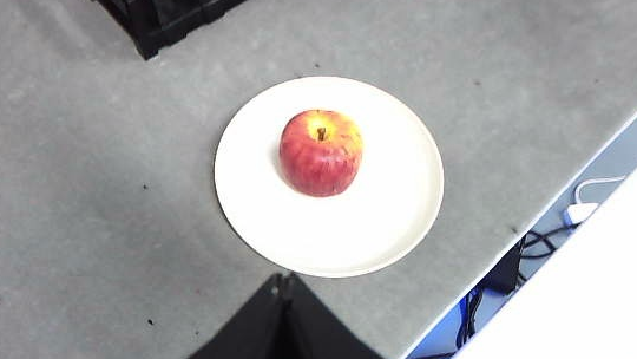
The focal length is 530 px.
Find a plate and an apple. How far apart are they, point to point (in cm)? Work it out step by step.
Plate: pixel (354, 232), depth ≈ 46.2 cm
Apple: pixel (320, 141), depth ≈ 44.5 cm
Difference in the image plane ≈ 8.3 cm
Depth difference = 46.2 - 44.5 = 1.7 cm
Distance = sqrt(difference in the image plane^2 + depth difference^2) = sqrt(8.3^2 + 1.7^2) = 8.5 cm
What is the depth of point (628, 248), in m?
0.478
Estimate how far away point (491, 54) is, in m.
0.567
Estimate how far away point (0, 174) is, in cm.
48.7
